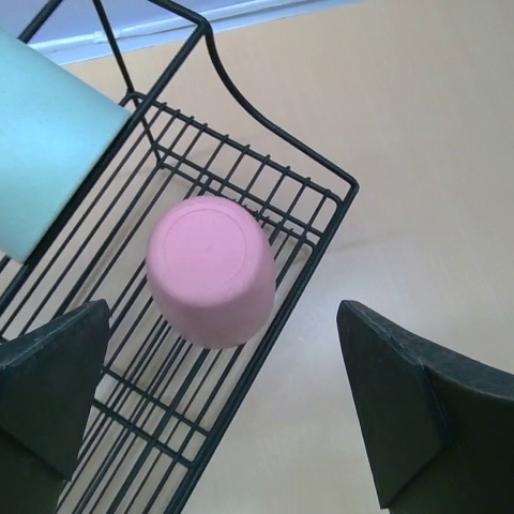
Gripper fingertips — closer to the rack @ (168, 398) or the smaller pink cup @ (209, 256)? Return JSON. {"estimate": "smaller pink cup"}
